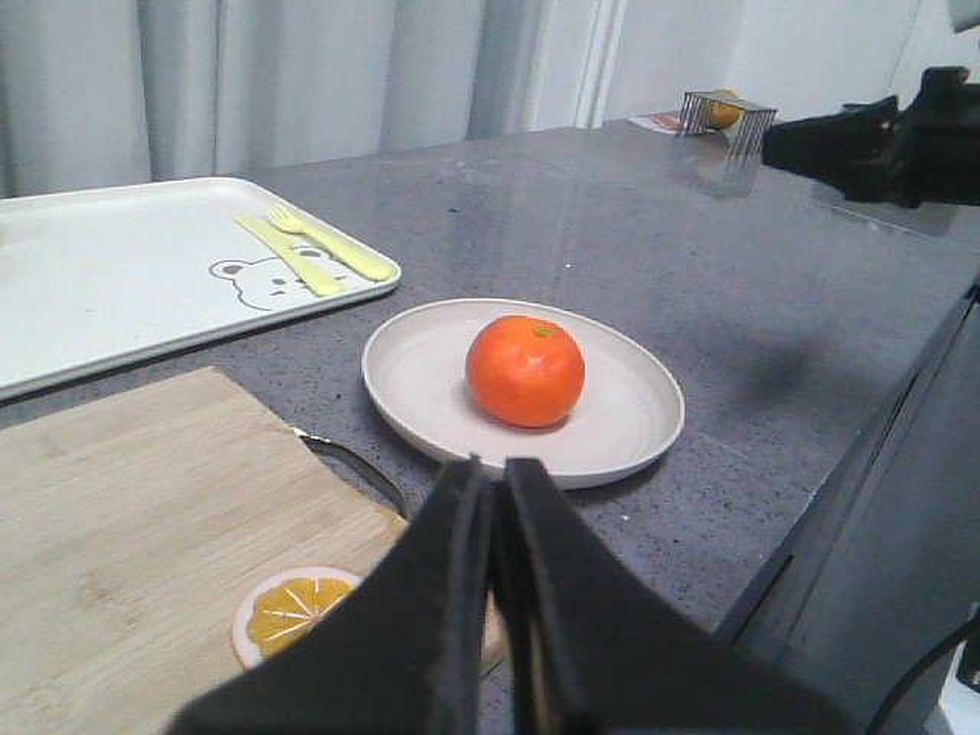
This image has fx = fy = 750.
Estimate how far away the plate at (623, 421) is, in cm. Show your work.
Physical span ≈ 19.4 cm
Edge pixels: (362, 367), (683, 416)
Span in pixels = √((683 - 362)² + (416 - 367)²) = 325 px
Distance from the camera = focal length × physical span / span in pixels = 750 × 19.4 / 325 = 44.8 cm
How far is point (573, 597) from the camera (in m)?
0.078
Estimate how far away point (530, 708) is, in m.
0.083
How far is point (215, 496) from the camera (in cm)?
34.8
